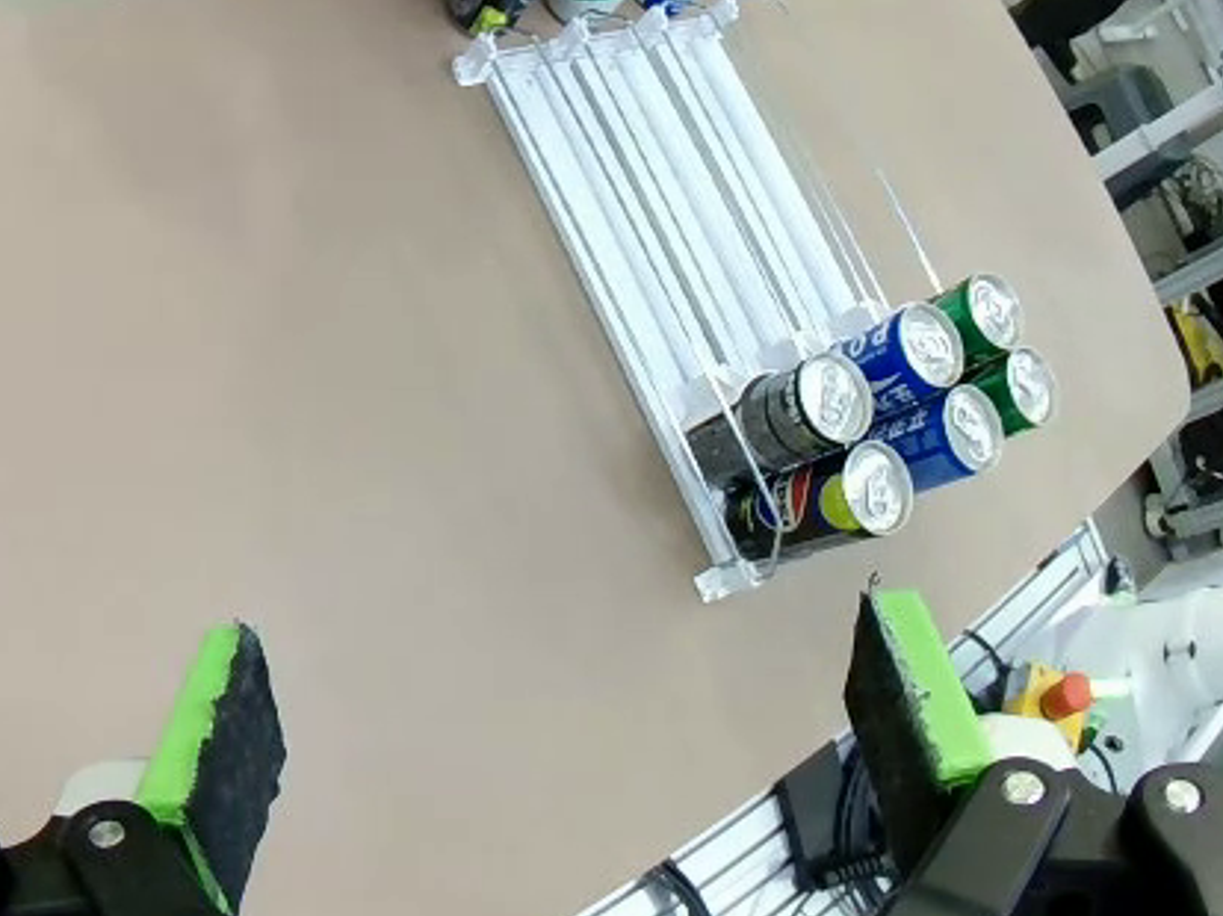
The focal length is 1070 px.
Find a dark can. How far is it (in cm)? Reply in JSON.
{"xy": [799, 412], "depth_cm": 54.8}
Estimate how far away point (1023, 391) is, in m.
0.600
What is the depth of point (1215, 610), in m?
0.787
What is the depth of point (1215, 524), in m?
2.095
